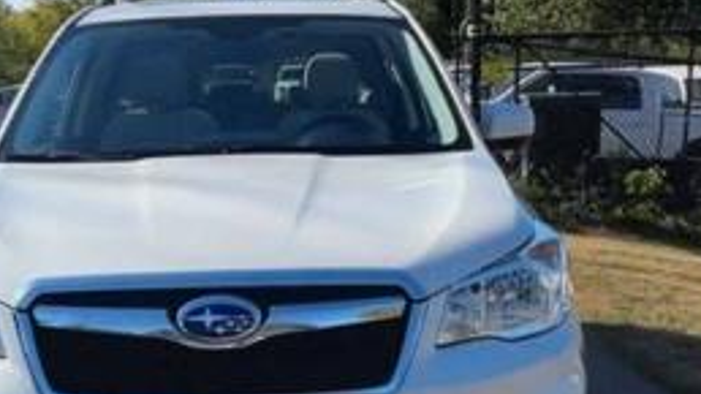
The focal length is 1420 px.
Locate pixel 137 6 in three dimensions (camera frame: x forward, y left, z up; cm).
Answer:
(570, 85, 76)

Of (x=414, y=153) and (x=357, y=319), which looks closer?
(x=357, y=319)

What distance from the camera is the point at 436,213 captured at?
382cm

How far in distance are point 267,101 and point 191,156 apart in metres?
0.52

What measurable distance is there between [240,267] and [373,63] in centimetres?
200

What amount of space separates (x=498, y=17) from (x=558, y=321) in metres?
41.6

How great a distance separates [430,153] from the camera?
4.58m

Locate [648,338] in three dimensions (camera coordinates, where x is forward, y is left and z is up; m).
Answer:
(7.60, -1.55, -0.74)

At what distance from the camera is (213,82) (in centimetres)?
507

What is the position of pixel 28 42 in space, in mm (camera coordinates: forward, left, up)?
(56745, 12918, 6234)

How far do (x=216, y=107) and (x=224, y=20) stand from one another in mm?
552

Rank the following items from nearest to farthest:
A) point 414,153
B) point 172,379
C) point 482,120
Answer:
point 172,379, point 414,153, point 482,120

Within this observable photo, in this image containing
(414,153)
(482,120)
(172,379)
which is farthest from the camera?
(482,120)

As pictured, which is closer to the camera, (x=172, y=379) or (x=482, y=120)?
(x=172, y=379)

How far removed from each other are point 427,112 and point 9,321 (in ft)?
6.57

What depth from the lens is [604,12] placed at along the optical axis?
153 feet

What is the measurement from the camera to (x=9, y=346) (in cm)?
335

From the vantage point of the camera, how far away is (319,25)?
5.39 m

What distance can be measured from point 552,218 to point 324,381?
1209 cm

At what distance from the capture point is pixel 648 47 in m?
29.3

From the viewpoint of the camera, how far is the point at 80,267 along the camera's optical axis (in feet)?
11.1

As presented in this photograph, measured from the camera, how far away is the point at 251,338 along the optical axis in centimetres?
331

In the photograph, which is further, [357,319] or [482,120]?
[482,120]
